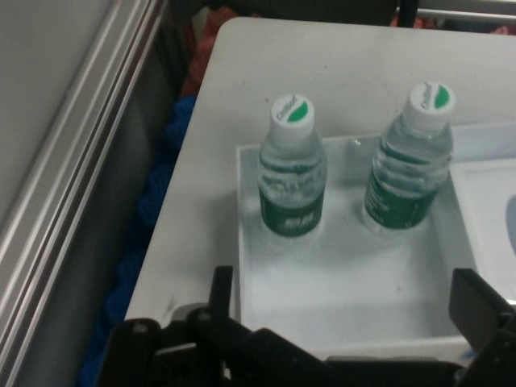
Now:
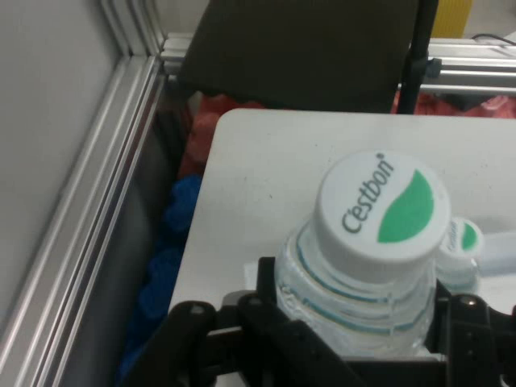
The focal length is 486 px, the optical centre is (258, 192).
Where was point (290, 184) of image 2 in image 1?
[286, 90]
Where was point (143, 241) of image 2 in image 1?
[144, 157]
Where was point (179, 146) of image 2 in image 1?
[181, 67]
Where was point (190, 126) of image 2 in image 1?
[194, 48]
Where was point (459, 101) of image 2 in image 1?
[461, 26]
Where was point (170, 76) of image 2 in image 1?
out of view
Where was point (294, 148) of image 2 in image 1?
[292, 57]
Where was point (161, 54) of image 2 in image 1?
out of view
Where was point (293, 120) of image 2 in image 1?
[293, 31]
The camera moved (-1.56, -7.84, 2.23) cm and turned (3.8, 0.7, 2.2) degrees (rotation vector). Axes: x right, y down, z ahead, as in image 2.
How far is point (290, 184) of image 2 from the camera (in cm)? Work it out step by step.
Same point in image 1: (286, 90)
Lens distortion: small
With the camera's turn undone = (286, 90) rotated by (-3.8, -0.7, -2.2) degrees = (276, 122)
Shift in y = 122 − 184 = -62 px
Pixels from centre = 122 − 192 = -70 px
Depth = (focal length × move down − pixels from centre × move ahead) ÷ shift = (486 × (-7.84) − (-70) × 2.23) ÷ (-62) = (-3810.24 − (-156.1)) ÷ (-62) = -3654.14 ÷ (-62) = 58.9 cm
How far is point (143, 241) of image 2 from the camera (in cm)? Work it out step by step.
Same point in image 1: (144, 157)
Lens distortion: small
With the camera's turn undone = (144, 157) rotated by (-3.8, -0.7, -2.2) degrees = (137, 194)
Shift in y = 194 − 241 = -47 px
Pixels from centre = 194 − 192 = 2 px
Depth = (focal length × move down − pixels from centre × move ahead) ÷ shift = (486 × (-7.84) − 2 × 2.23) ÷ (-47) = (-3810.24 − 4.46) ÷ (-47) = -3814.7 ÷ (-47) = 81.2 cm
